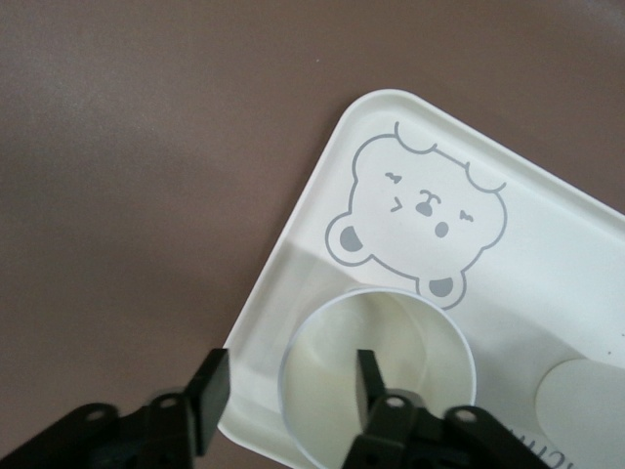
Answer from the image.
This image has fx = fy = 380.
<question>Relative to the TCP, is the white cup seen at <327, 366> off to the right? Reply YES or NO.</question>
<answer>YES.</answer>
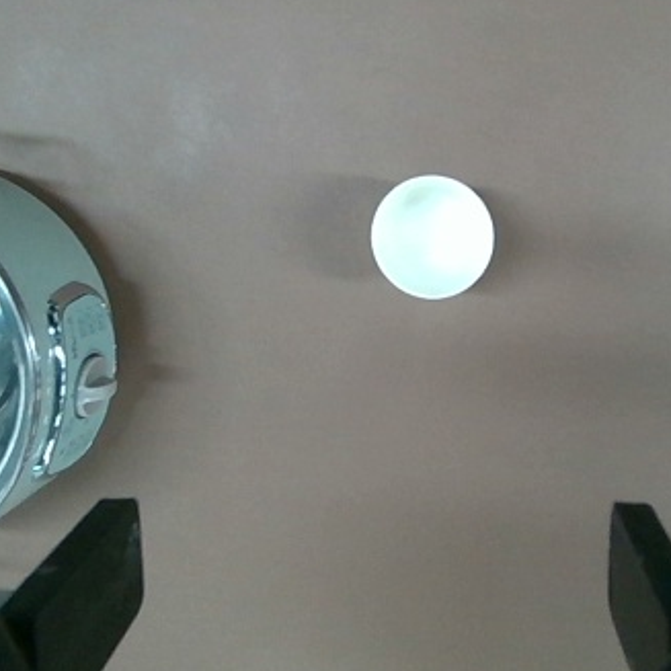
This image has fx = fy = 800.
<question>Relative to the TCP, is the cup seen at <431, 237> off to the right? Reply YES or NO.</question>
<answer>YES.</answer>
